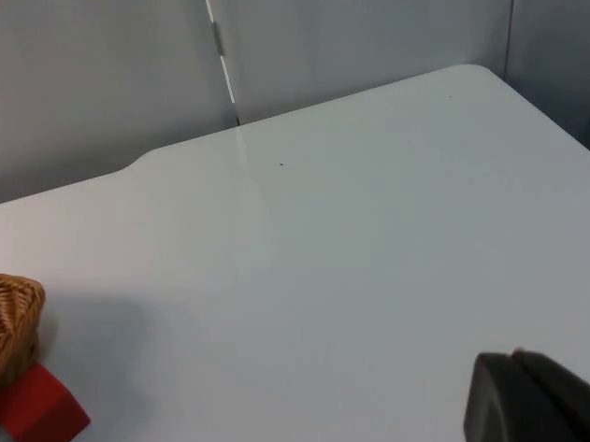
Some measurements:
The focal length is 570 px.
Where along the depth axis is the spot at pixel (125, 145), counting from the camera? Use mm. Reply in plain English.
The distance between the lens and the spot at pixel (125, 145) is 793 mm.
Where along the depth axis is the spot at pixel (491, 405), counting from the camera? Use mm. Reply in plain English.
The distance between the lens and the spot at pixel (491, 405) is 104 mm.
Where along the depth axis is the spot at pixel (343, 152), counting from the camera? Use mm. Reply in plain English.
The distance between the lens and the spot at pixel (343, 152) is 706 mm.
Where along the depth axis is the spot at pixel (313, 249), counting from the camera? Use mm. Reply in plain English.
The distance between the lens and the spot at pixel (313, 249) is 583 mm.
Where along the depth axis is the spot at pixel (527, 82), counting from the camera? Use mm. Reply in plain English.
The distance between the lens and the spot at pixel (527, 82) is 866 mm.
